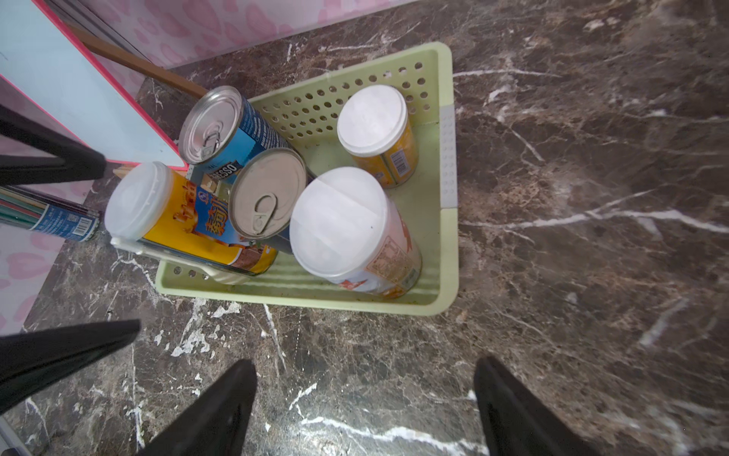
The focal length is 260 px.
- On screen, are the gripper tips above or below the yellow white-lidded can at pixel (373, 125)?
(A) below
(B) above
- A
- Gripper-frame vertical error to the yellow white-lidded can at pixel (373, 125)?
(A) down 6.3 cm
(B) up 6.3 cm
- B
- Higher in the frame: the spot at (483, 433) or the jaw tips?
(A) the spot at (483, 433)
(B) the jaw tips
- B
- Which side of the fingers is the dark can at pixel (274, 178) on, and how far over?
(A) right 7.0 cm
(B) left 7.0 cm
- B
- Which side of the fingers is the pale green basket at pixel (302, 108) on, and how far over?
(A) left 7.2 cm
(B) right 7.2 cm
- A
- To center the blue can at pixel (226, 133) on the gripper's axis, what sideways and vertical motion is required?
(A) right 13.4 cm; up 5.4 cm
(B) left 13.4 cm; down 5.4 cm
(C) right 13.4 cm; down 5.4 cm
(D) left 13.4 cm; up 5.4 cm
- D
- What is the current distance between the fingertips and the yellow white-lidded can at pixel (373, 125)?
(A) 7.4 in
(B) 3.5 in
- A
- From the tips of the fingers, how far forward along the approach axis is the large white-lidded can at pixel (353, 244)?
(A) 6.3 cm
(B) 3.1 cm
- A
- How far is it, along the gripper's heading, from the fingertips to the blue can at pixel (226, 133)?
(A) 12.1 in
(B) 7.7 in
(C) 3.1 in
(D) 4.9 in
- B
